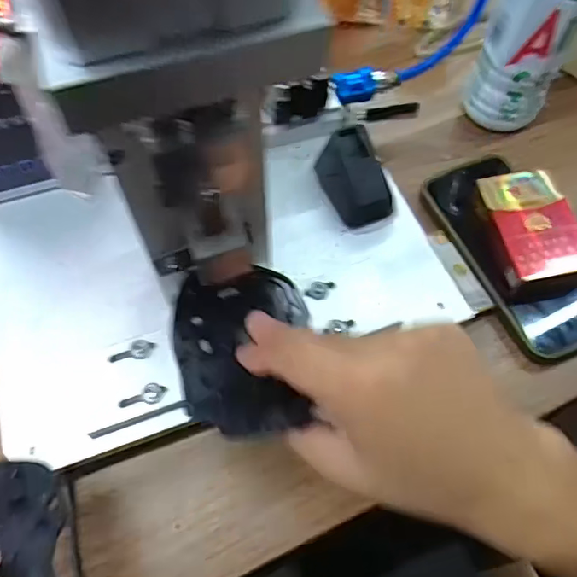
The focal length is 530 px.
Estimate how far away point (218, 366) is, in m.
0.273
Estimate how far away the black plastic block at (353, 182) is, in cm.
38.7
